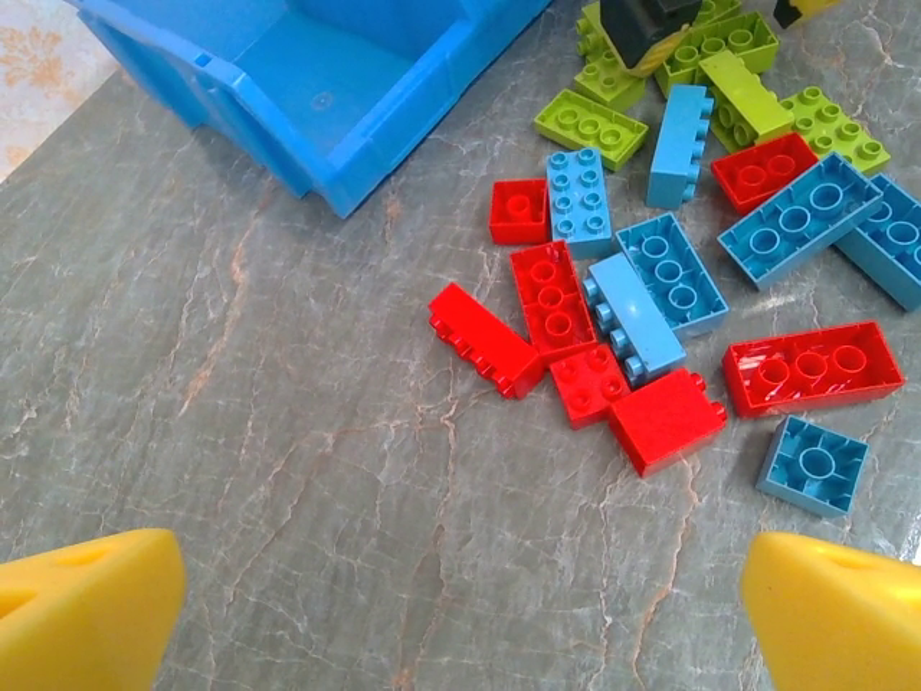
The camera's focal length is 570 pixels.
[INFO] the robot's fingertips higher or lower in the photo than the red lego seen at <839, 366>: Lower.
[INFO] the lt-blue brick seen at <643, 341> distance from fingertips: 19.5cm.
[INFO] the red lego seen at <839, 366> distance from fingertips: 23.2cm.
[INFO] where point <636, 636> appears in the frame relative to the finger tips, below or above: Below.
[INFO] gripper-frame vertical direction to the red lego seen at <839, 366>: Down.
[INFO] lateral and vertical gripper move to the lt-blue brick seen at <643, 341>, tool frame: 8.5cm to the right, 4.1cm down.
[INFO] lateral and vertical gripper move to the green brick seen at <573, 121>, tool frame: 6.9cm to the right, 4.5cm up.
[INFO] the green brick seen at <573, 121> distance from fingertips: 32.1cm.
